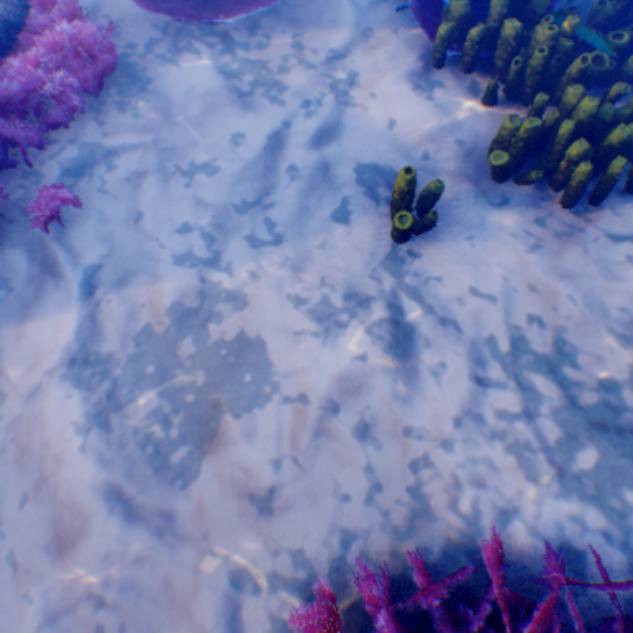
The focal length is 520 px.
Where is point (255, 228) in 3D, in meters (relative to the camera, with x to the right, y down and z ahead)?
(-0.49, -0.73, 4.17)

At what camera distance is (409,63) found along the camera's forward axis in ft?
15.7

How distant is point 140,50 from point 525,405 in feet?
16.1

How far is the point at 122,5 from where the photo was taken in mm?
5496

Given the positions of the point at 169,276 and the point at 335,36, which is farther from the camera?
the point at 335,36

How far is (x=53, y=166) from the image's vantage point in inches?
183

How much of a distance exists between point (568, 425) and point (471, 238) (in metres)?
1.48

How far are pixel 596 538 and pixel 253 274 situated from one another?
108 inches

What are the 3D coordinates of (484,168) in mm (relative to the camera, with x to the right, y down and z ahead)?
(1427, -1270, 4237)

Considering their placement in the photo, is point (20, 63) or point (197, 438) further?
point (20, 63)

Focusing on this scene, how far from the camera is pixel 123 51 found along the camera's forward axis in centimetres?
519

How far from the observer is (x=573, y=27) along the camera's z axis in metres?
4.07

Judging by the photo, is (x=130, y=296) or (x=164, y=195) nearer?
(x=130, y=296)

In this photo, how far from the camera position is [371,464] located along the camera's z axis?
11.3 ft

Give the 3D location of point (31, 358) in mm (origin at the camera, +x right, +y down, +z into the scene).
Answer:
(-2073, 268, 4040)

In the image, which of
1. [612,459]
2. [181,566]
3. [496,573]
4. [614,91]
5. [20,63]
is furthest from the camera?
[20,63]

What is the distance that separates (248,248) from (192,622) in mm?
2414

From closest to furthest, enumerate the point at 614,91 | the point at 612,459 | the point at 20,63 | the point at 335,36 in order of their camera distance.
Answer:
the point at 612,459
the point at 614,91
the point at 20,63
the point at 335,36

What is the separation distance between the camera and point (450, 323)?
12.2ft

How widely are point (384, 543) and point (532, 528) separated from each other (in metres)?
0.86

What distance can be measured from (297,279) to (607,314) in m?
2.22

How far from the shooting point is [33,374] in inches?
158

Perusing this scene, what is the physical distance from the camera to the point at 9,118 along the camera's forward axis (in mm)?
4558
